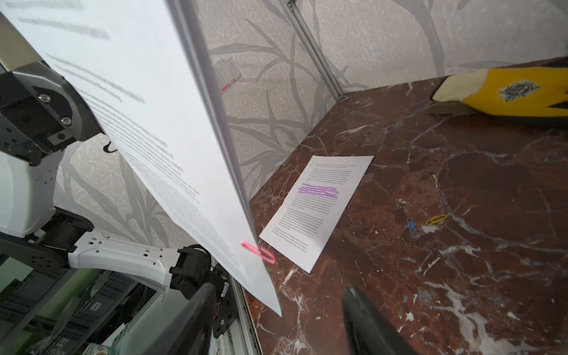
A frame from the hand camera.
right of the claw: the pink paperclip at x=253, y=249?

no

